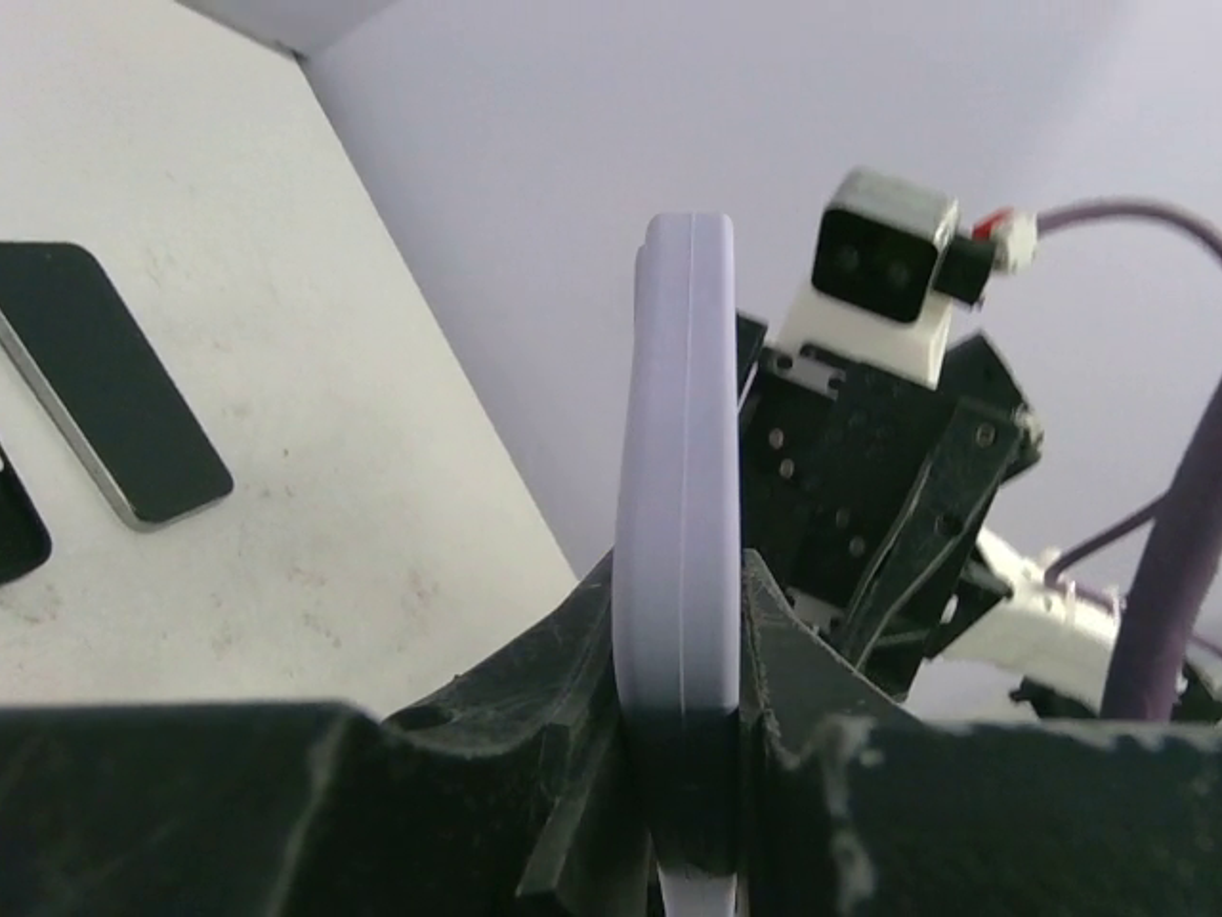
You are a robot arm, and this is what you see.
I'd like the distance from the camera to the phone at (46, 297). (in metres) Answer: 0.388 metres
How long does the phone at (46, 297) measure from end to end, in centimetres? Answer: 14.8 centimetres
